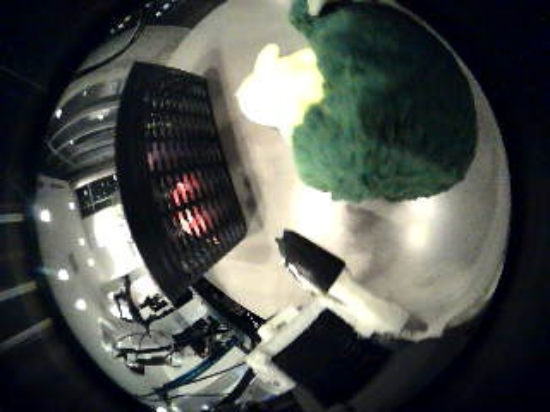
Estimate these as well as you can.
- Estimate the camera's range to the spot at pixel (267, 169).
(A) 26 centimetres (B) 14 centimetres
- (B)
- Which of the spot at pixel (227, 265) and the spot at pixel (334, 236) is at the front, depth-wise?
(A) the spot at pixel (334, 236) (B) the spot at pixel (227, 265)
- (A)
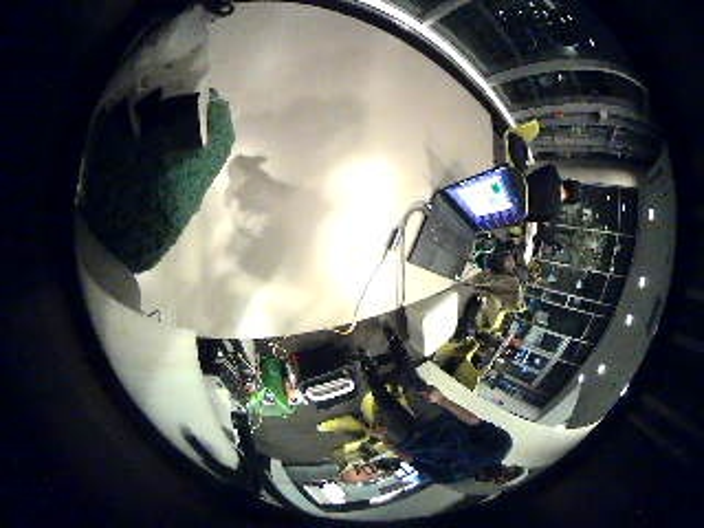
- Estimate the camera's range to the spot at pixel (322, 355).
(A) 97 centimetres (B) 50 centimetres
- (A)
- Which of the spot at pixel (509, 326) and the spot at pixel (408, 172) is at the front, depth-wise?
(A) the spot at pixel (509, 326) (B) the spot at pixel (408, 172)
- (B)
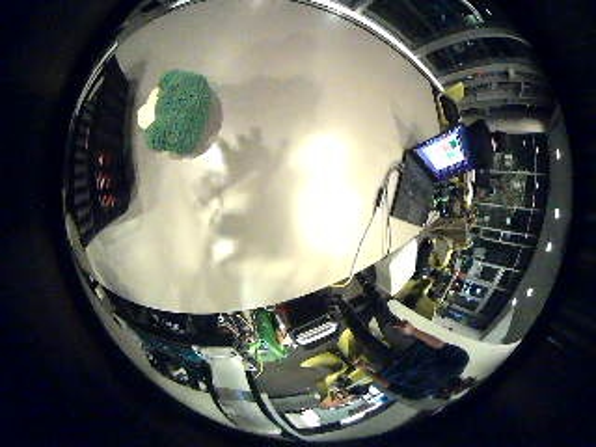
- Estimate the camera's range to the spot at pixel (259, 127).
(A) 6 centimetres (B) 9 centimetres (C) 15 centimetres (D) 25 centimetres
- (D)
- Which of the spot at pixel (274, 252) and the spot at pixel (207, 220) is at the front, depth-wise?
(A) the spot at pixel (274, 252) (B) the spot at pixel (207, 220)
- (B)
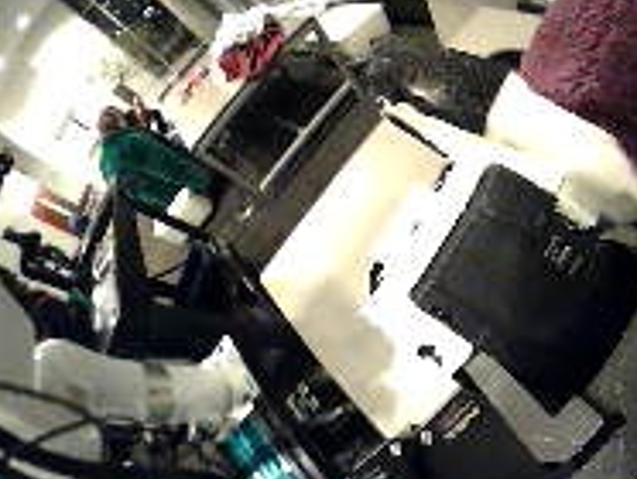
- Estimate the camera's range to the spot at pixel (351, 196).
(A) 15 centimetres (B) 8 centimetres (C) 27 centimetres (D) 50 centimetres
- (D)
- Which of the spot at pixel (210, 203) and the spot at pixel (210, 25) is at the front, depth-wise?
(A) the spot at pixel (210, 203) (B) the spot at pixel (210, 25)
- (A)
